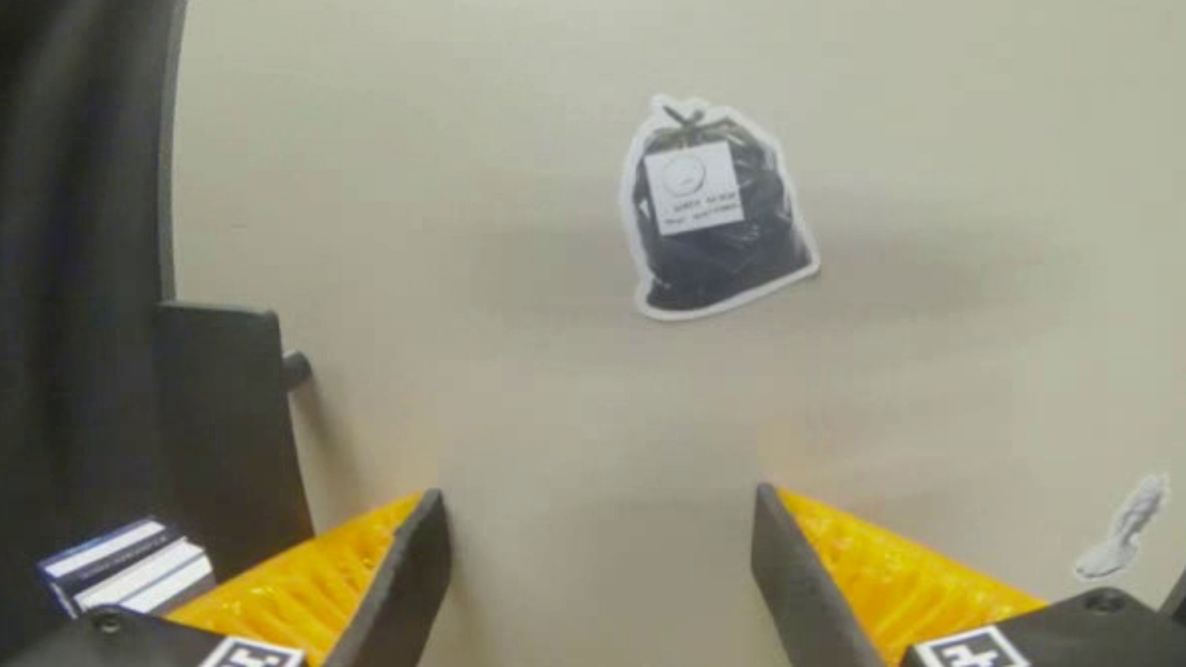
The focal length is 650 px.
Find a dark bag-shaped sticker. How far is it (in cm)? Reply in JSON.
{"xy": [718, 229], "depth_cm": 16.0}
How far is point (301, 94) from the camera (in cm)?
17.1
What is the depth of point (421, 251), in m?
0.165
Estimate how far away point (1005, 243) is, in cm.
15.3
